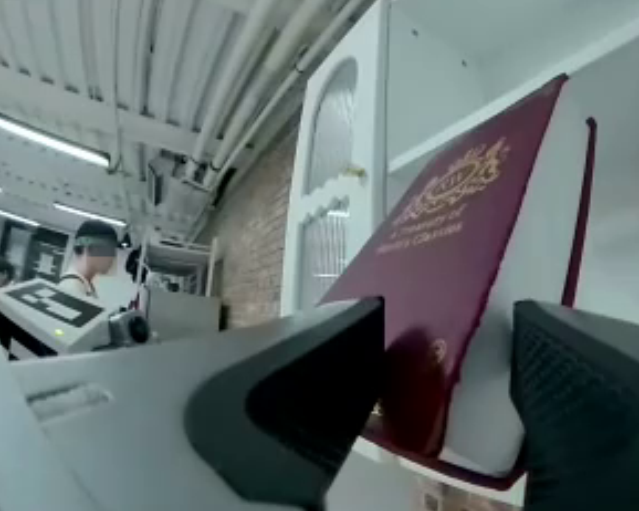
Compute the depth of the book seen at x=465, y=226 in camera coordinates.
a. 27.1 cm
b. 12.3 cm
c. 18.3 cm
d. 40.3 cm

b

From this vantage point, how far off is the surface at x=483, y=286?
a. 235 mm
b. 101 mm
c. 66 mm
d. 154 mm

b

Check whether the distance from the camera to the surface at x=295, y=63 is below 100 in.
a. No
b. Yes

b

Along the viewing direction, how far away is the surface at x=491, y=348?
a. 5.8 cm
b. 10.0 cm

b

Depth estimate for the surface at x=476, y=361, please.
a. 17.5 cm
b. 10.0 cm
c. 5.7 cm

b

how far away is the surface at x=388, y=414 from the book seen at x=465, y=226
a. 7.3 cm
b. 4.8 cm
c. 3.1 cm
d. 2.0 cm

a

